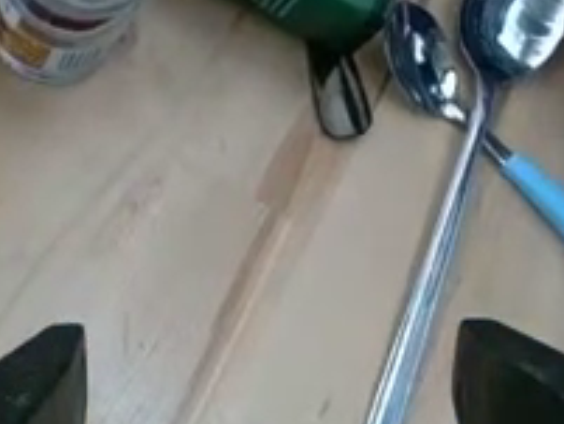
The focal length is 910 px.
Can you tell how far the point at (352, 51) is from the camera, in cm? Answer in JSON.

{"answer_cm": 30.0}

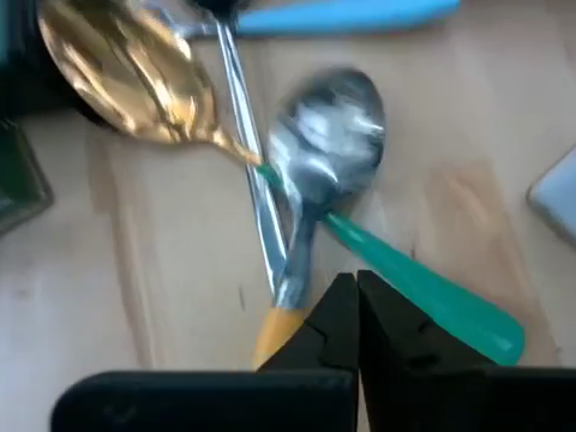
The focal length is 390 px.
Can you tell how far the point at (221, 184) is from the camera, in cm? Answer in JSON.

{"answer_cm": 15.2}

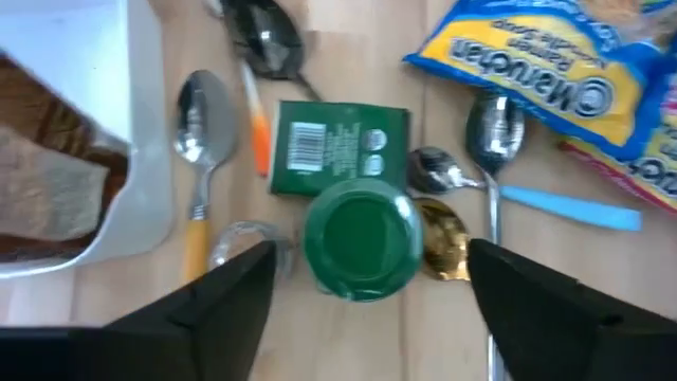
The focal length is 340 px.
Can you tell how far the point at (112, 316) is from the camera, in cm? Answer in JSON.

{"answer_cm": 21.6}

